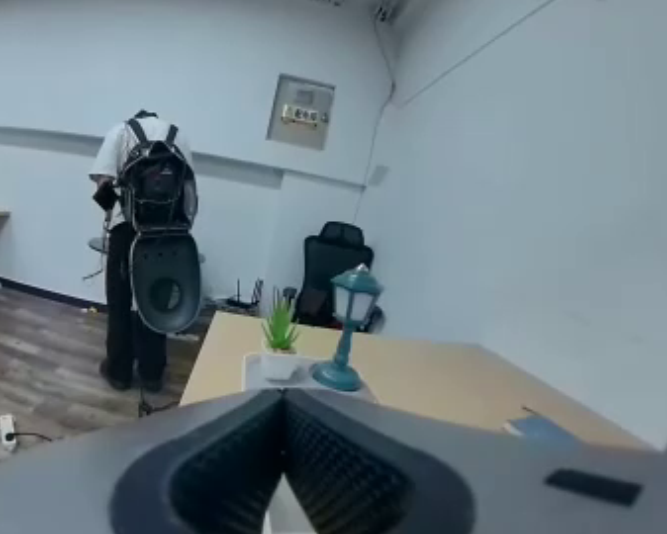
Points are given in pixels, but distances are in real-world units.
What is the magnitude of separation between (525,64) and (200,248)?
2283 millimetres

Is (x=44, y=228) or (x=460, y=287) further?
(x=44, y=228)

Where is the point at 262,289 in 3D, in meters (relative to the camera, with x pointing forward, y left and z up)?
(2.302, 0.555, -0.185)

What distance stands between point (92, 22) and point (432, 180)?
2.97m

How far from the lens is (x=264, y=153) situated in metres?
2.11

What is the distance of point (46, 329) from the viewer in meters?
1.53

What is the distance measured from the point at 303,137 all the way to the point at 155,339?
5.756ft

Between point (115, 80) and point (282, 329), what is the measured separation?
101.20 inches

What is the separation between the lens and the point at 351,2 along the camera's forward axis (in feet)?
6.67

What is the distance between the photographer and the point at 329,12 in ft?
6.62

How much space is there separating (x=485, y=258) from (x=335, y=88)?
5.775 ft

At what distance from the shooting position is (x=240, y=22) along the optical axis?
1860 millimetres

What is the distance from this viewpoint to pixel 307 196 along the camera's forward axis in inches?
89.11

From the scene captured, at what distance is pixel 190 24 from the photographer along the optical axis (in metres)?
1.76

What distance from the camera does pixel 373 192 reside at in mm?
2307

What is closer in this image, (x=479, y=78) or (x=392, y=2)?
(x=479, y=78)

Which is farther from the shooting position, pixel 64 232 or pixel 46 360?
pixel 64 232

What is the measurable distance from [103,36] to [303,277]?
2.66 metres

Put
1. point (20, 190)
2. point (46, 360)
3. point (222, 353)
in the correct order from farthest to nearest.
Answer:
point (20, 190), point (46, 360), point (222, 353)

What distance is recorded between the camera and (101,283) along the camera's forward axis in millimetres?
2039

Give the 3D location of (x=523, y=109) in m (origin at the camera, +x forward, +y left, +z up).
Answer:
(1.043, -0.787, 0.605)

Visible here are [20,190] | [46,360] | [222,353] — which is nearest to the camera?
[222,353]

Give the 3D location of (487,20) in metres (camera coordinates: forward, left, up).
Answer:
(1.177, -0.835, 1.198)
